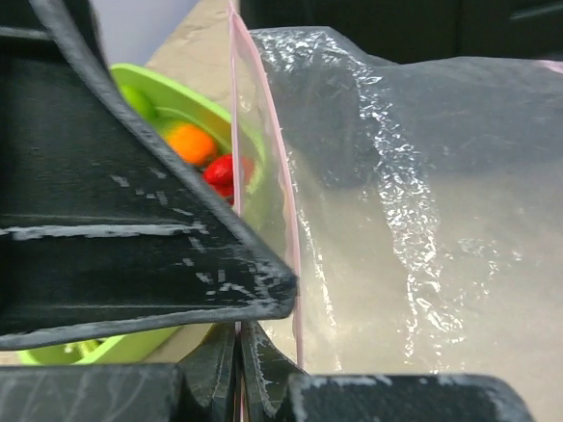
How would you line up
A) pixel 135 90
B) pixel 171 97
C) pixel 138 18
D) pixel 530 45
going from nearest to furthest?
pixel 530 45 → pixel 171 97 → pixel 135 90 → pixel 138 18

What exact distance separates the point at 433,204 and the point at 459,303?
2.02 inches

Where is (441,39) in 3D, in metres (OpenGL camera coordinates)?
(0.094, 0.101, -0.258)

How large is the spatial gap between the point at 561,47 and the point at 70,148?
0.888 ft

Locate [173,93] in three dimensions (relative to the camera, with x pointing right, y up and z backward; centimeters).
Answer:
(-12.2, 13.1, -46.2)

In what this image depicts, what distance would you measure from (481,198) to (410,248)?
0.043 meters

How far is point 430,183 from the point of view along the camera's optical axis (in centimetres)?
20.7

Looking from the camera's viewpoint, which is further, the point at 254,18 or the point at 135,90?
the point at 135,90

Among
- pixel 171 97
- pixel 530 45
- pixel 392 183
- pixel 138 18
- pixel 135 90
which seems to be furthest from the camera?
pixel 138 18

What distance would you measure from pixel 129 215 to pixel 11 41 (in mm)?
43

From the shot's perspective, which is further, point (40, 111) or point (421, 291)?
point (421, 291)

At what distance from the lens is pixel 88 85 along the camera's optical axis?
0.086m

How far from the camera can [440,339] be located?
0.210 metres

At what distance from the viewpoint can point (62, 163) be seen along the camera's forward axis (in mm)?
89

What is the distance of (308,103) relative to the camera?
20.8 cm

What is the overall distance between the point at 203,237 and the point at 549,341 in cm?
20.0

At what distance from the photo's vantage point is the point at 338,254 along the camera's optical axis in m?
0.209

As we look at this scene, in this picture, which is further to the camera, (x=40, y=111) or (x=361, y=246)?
(x=361, y=246)

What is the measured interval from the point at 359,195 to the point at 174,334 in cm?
25.0

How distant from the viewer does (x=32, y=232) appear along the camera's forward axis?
0.285ft

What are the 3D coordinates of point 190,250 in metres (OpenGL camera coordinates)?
(-0.022, -0.010, -0.100)

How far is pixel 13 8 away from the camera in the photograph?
81 millimetres

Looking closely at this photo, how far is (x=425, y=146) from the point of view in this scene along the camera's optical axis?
0.675 feet
